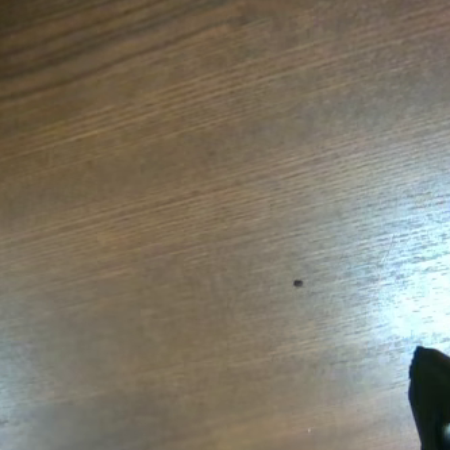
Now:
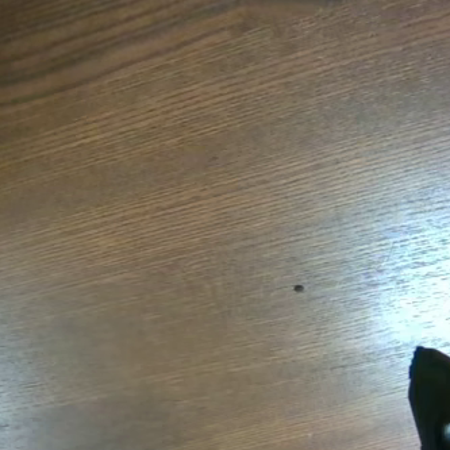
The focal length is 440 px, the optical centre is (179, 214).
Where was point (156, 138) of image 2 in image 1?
[154, 133]
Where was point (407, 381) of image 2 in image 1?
[407, 379]
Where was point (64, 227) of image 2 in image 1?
[62, 223]
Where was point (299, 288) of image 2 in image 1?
[298, 283]
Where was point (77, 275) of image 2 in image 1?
[76, 270]
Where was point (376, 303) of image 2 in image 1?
[376, 298]
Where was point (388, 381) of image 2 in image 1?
[388, 376]
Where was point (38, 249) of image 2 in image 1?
[37, 244]
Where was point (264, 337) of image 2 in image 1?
[263, 332]
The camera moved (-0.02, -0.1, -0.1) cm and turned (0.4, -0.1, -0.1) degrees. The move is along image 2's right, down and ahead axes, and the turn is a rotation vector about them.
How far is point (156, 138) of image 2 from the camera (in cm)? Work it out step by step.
In image 1: (154, 133)
Lens distortion: small
With the camera's turn undone = (154, 133) rotated by (-0.4, 0.1, 0.1) degrees = (155, 136)
Parallax in y = 136 - 138 = -2 px, too small to triangulate
Estimated depth ≈ 22.1 cm
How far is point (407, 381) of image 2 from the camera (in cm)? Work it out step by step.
In image 1: (407, 379)
Lens distortion: small
With the camera's turn undone = (407, 379) rotated by (-0.4, 0.1, 0.1) degrees = (408, 383)
Parallax in y = 383 - 381 = 2 px, too small to triangulate
Estimated depth ≈ 25.9 cm
